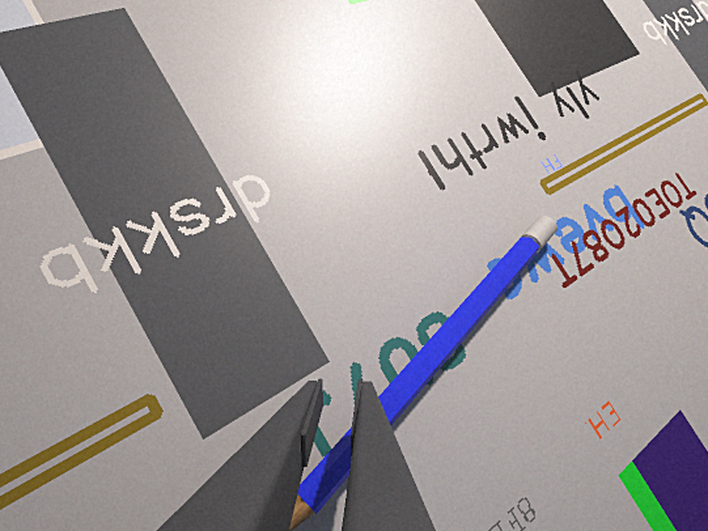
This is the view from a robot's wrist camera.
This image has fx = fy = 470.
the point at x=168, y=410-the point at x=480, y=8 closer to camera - The point at x=168, y=410
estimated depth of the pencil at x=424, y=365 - 13 centimeters
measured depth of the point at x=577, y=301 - 16 centimeters
